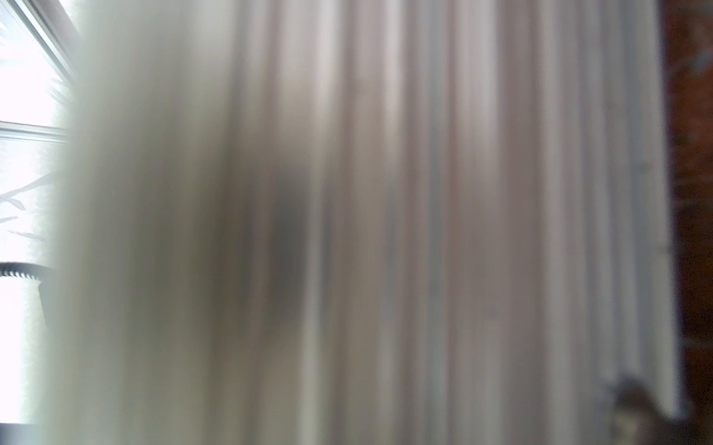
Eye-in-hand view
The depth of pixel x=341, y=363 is 6.9 cm.
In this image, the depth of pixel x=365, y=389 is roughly 7.4 cm.
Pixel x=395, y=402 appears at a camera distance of 7.0 cm.
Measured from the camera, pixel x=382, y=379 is 7.1 cm away.
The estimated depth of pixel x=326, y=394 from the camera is 6.9 cm.
